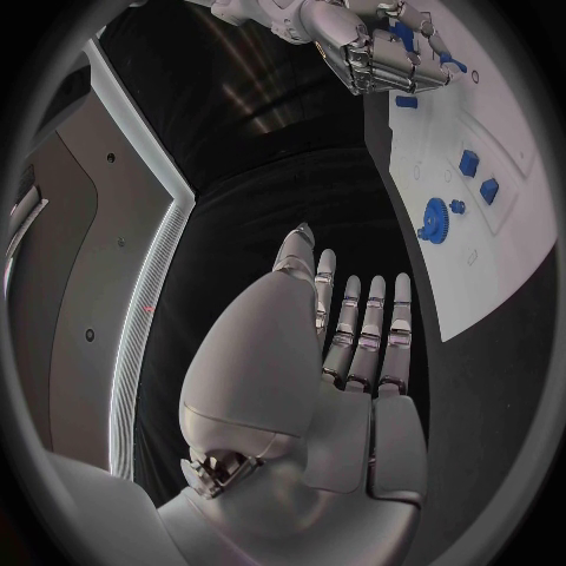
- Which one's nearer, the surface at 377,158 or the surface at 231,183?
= surface at 377,158
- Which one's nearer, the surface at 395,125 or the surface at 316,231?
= surface at 395,125
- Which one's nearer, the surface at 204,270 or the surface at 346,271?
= surface at 346,271
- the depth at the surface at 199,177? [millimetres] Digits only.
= 1263
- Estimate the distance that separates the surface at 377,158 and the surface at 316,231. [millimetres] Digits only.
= 389
